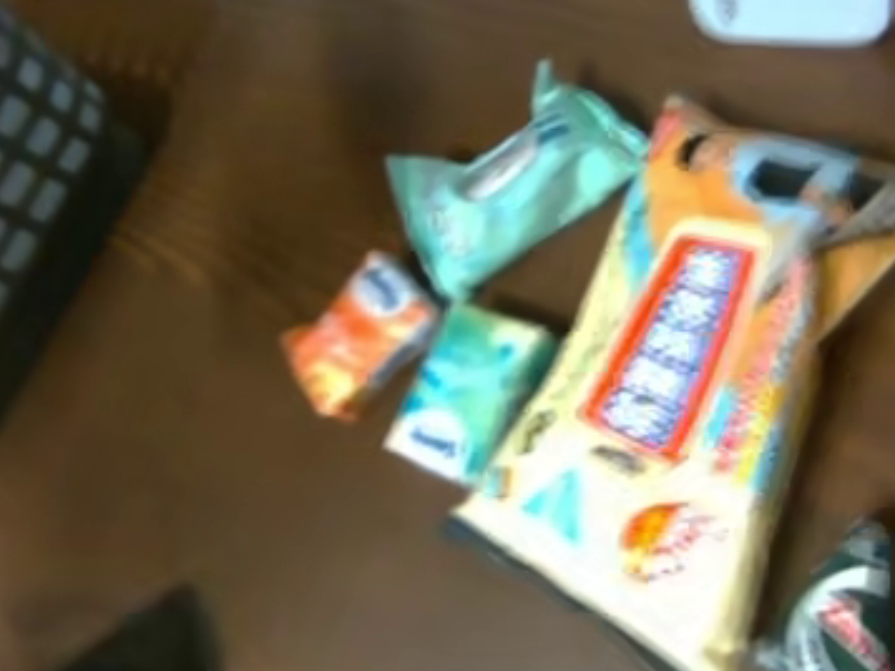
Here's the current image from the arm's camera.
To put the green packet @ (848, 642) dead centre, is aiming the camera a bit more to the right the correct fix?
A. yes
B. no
A.
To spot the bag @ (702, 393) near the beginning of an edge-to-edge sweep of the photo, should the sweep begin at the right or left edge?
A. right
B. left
A.
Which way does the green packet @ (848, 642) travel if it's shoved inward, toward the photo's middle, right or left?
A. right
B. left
B.
